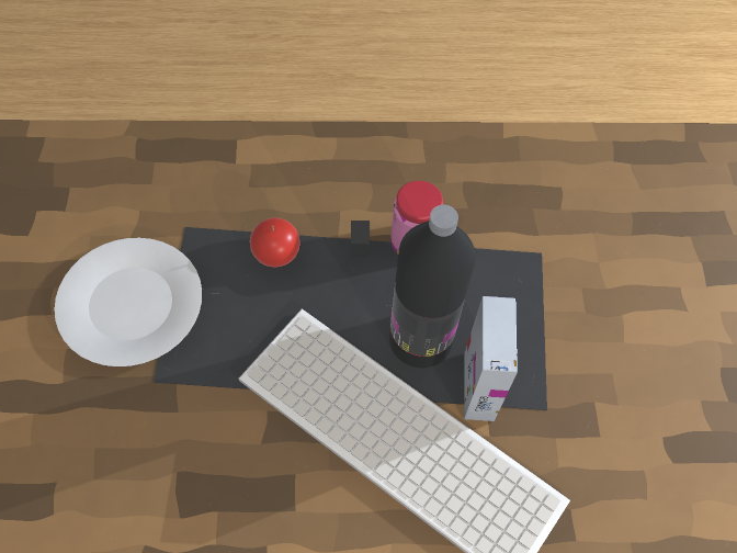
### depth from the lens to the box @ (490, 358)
0.972 m.

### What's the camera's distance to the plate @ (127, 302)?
1.181 m.

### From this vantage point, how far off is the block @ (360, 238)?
1.201 m.

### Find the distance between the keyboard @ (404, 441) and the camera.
1.081 m.

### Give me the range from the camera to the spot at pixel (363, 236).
1.203 m.

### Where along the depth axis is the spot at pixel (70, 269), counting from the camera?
1.191 m.

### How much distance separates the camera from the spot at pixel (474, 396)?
1.040 m.

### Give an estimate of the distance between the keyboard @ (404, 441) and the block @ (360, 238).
0.295 m.

